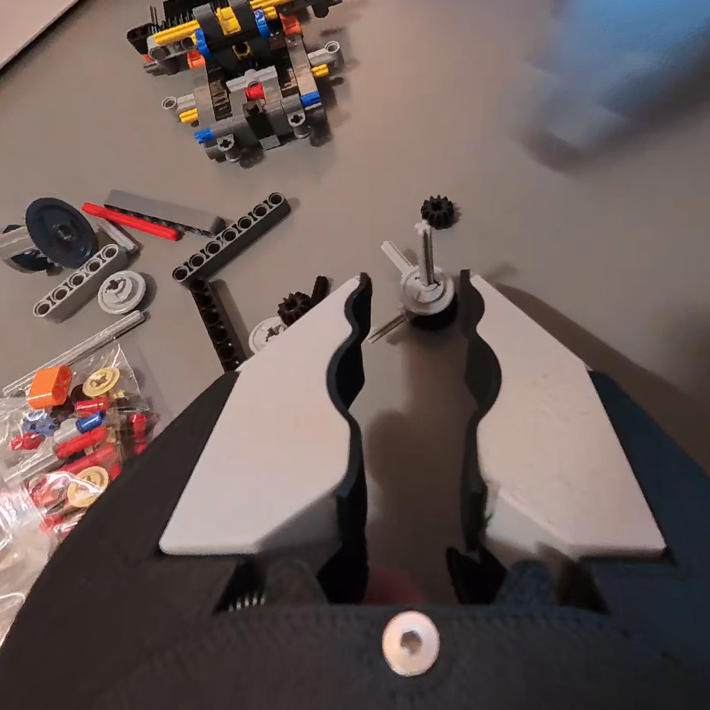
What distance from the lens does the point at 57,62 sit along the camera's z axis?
253 mm

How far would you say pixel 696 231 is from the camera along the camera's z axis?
15.9 centimetres

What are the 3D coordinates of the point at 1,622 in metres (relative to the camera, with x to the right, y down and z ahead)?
(-0.106, 0.081, 0.162)

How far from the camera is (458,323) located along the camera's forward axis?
16.8 cm

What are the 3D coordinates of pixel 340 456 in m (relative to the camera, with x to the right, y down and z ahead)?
(-0.002, 0.016, 0.078)

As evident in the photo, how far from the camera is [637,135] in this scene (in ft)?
0.577

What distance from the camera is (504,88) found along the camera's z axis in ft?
0.645

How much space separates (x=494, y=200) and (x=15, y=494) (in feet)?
0.660

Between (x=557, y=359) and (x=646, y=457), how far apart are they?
1.07 inches

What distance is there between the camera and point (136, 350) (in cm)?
19.1

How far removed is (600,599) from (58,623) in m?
0.066

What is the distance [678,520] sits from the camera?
0.061 meters

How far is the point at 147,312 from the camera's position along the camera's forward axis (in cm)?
19.5

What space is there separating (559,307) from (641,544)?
11.8 centimetres

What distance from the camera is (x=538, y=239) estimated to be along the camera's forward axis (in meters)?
0.171

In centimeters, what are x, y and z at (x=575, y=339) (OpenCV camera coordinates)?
(8.1, -0.6, 15.7)
